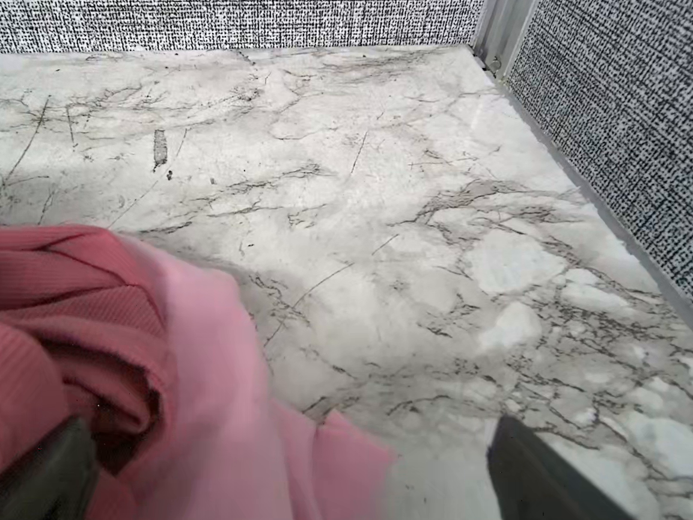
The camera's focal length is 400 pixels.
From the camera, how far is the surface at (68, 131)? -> The camera sees the surface at (68, 131) at a depth of 27.1 cm.
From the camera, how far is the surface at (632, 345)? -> The camera sees the surface at (632, 345) at a depth of 22.6 cm.
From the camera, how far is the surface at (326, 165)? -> The camera sees the surface at (326, 165) at a depth of 28.0 cm.
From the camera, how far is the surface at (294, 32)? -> The camera sees the surface at (294, 32) at a depth of 40.8 cm.
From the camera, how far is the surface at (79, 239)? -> The camera sees the surface at (79, 239) at a depth of 14.1 cm.
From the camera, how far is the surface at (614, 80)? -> The camera sees the surface at (614, 80) at a depth of 34.2 cm.
